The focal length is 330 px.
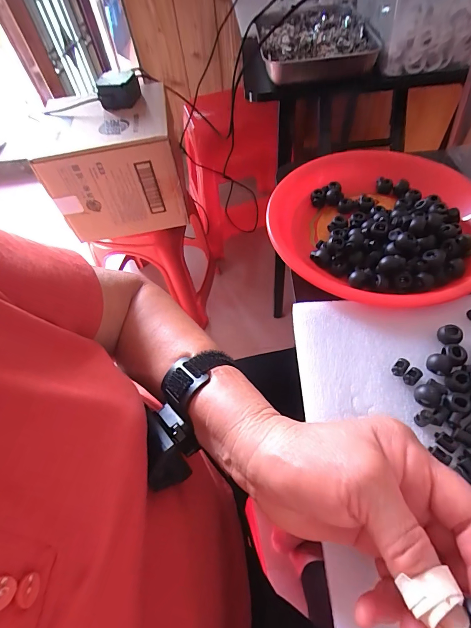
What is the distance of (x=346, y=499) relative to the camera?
15.8 cm

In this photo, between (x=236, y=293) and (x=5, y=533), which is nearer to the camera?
(x=5, y=533)

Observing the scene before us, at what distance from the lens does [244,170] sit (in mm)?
1419

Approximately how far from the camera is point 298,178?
1.317ft

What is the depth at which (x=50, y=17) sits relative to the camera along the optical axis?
42.00 inches

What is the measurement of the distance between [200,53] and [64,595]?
1.522m

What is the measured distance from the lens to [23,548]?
15.1 cm

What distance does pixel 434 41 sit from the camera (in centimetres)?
52.7

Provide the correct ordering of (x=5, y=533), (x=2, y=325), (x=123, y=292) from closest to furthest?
(x=5, y=533), (x=2, y=325), (x=123, y=292)

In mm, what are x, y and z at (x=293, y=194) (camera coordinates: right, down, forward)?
(73, -150, 414)

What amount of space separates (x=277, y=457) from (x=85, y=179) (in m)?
0.715

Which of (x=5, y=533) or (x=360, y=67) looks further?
(x=360, y=67)

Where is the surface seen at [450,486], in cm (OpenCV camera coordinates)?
(10.7, 8.6, 16.5)

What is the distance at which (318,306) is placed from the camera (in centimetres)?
30.8

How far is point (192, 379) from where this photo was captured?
0.805 feet

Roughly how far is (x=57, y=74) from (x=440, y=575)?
4.950ft

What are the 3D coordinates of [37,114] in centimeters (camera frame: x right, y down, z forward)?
(-104.8, -105.5, 175.5)

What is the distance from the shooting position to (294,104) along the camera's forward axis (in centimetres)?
57.8

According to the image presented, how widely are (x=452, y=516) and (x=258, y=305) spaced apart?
3.503 feet

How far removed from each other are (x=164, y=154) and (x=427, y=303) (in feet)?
1.936

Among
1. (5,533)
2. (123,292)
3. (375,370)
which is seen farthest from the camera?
(123,292)

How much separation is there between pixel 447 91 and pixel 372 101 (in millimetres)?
351

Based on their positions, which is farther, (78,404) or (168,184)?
(168,184)
